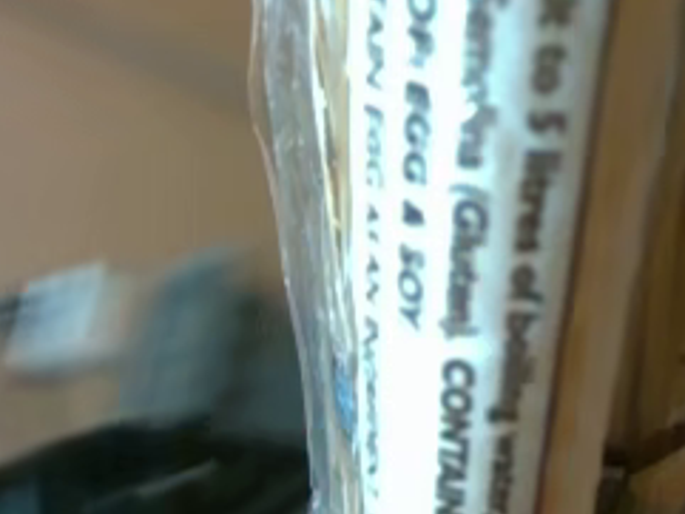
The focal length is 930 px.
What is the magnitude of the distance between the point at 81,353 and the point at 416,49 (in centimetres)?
33.4

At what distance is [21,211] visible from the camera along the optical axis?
939mm

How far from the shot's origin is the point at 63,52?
3.155 feet

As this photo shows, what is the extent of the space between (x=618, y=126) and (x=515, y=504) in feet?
0.08

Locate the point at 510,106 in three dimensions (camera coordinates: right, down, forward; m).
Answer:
(0.009, -0.008, 0.048)

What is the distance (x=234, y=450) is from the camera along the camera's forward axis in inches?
13.09

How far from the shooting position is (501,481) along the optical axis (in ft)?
0.19

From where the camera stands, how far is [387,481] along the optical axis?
6.4cm

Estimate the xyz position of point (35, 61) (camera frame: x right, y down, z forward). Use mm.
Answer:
(-292, -189, 953)

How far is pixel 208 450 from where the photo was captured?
330mm

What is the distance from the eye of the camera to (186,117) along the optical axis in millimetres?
1003

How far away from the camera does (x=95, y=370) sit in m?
0.36

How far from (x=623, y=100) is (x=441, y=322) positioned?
0.055 ft

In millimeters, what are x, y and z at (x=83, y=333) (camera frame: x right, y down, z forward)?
(-96, 30, 367)

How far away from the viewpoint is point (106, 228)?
0.97 metres
